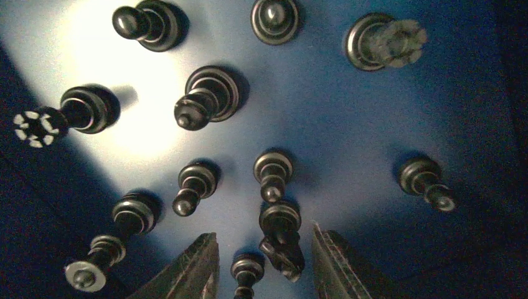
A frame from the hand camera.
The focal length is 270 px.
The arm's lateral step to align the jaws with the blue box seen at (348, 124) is 1.1 in to the right.
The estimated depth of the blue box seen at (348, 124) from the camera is 3.9 in.
